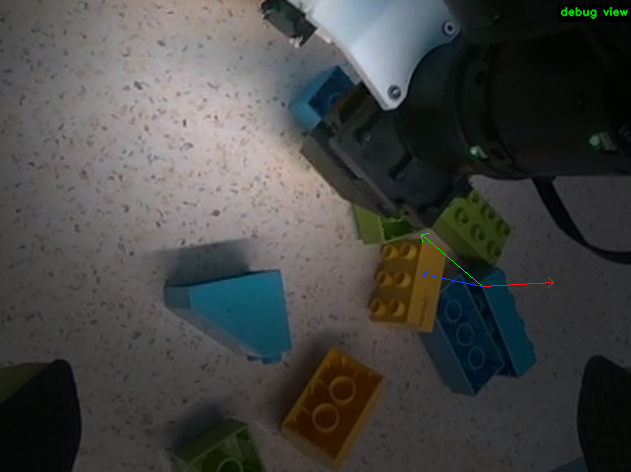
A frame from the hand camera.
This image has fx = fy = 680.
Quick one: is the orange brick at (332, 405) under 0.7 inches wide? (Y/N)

N

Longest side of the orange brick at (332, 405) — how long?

~2.0 inches

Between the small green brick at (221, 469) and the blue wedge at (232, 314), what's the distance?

~2.8 inches

